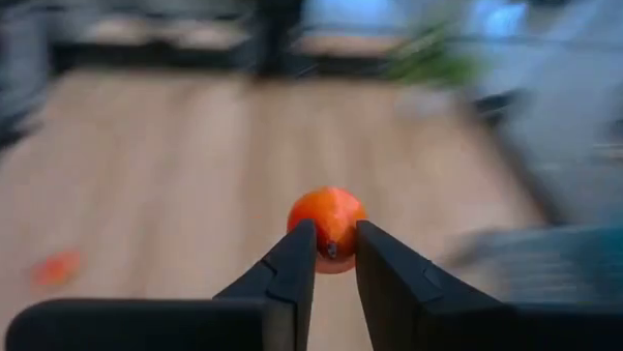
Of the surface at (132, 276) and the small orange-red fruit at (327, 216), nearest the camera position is the small orange-red fruit at (327, 216).
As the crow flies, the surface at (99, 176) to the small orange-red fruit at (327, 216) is 41 centimeters.
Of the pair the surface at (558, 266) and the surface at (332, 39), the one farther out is the surface at (332, 39).
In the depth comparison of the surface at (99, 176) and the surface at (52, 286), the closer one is the surface at (52, 286).
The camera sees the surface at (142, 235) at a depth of 37 centimeters.
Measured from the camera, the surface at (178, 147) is 47 centimeters away.
